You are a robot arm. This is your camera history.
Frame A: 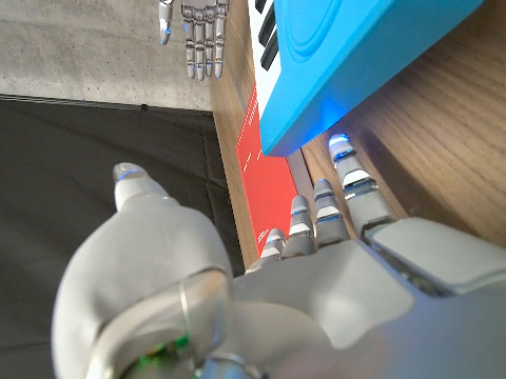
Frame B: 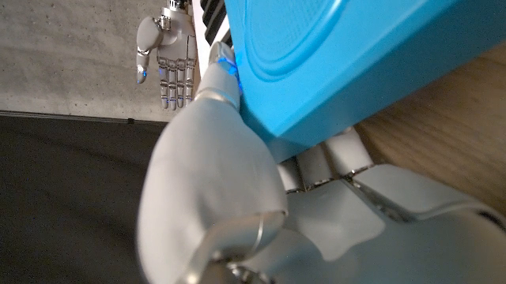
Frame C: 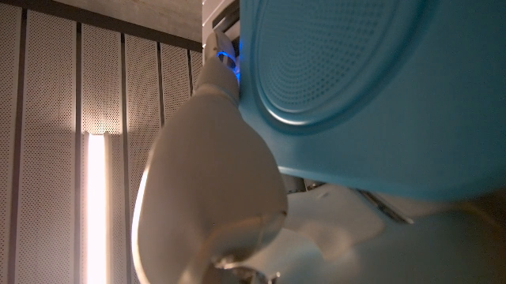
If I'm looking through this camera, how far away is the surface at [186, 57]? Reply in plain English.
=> Depth: 47.7 in.
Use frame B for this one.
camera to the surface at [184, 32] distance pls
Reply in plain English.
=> I'd estimate 15.6 in.
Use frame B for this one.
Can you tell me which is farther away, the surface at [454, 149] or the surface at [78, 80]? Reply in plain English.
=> The surface at [78, 80] is further.
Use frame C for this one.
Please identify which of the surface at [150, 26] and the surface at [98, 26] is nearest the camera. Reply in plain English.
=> Should be the surface at [98, 26].
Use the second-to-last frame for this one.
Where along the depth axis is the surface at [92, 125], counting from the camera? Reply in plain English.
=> 29.7 in, roughly.
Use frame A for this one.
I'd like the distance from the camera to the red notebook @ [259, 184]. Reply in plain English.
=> Somewhere near 14.3 in.
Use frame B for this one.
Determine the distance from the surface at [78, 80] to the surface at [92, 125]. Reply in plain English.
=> That's roughly 7.1 in.
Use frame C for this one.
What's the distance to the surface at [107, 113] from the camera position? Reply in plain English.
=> Somewhere near 35.8 in.
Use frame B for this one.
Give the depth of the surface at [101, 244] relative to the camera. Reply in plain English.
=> It's roughly 18.3 in from the lens.
